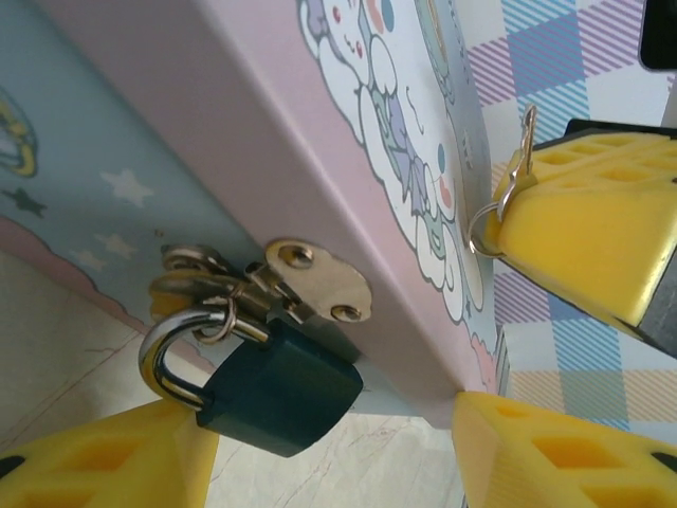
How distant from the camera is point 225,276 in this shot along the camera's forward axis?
68 millimetres

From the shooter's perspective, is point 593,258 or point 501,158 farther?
point 501,158

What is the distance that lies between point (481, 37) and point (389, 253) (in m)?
0.667

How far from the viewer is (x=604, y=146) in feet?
0.404

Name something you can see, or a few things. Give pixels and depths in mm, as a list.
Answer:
- tin (190,126): 47 mm
- padlock (277,387): 73 mm

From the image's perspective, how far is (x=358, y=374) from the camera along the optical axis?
8.4cm

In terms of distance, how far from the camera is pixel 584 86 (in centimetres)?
56.7

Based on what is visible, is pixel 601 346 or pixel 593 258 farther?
pixel 601 346

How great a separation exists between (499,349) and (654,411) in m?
0.257

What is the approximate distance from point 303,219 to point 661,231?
0.083 metres

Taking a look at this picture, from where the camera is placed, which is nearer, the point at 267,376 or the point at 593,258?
the point at 267,376

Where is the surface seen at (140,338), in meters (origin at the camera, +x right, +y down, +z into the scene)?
(-0.049, 0.021, 0.105)

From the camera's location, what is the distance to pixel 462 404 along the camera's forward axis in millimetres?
87

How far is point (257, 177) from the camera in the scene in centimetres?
5.0

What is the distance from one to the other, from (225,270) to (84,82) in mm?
33

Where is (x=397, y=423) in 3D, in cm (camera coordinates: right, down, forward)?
(3.8, 9.9, 24.4)

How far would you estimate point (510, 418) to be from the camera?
76mm

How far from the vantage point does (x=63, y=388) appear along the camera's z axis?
8.7 centimetres
